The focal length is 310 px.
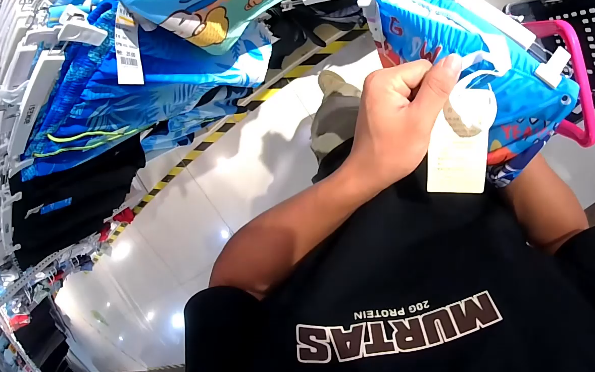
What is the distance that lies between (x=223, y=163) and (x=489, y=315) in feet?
5.88

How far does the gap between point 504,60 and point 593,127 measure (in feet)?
1.04

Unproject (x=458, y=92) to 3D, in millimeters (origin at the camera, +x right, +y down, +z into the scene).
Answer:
(120, -72, 204)

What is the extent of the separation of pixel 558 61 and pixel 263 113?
151.1cm

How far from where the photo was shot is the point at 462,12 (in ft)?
0.72

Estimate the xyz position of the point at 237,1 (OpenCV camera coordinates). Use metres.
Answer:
(-0.086, -0.214, 0.321)

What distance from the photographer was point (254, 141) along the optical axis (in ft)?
5.59

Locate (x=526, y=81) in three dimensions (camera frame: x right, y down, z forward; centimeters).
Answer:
(19.6, -9.3, 20.5)

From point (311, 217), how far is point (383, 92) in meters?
0.13

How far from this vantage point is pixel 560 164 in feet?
4.59

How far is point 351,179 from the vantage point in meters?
0.24

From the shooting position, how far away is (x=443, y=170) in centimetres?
23.3

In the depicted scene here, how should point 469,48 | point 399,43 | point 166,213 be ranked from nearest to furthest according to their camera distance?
point 469,48
point 399,43
point 166,213

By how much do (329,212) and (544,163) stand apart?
26.0 centimetres

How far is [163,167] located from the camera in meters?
2.06

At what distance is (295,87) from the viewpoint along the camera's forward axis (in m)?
1.50

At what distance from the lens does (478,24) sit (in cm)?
21.5

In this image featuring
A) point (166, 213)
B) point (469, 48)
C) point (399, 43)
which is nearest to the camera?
point (469, 48)

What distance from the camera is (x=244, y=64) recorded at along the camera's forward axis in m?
0.52

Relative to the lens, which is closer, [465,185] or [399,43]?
[465,185]

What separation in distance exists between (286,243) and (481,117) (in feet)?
0.70
